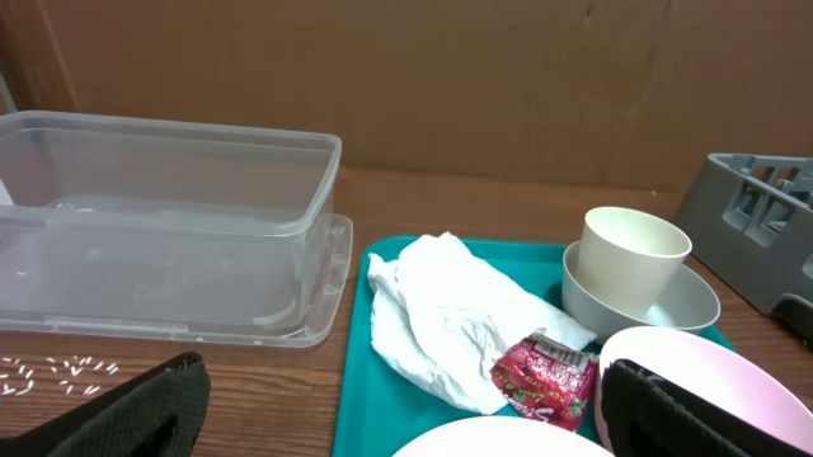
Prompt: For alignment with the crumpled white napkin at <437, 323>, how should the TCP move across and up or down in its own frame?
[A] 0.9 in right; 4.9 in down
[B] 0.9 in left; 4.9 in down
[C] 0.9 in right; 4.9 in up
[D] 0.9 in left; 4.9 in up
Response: [A] 0.9 in right; 4.9 in down

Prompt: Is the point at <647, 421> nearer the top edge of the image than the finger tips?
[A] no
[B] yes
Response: [A] no

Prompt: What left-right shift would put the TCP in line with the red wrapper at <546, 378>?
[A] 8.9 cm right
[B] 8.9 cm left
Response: [A] 8.9 cm right

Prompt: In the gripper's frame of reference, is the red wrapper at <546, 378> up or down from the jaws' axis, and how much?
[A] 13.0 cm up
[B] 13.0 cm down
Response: [B] 13.0 cm down

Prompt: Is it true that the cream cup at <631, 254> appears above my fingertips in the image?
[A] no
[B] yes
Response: [B] yes

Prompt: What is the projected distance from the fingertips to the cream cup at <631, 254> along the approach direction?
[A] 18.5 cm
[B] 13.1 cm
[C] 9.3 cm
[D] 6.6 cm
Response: [A] 18.5 cm

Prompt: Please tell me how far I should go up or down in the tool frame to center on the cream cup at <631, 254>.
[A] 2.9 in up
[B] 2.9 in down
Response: [B] 2.9 in down

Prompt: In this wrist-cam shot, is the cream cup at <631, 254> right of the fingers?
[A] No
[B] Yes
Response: [B] Yes

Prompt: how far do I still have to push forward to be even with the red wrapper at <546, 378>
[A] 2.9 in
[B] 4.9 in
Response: [B] 4.9 in

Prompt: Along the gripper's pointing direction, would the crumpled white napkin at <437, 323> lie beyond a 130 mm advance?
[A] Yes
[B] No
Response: [A] Yes

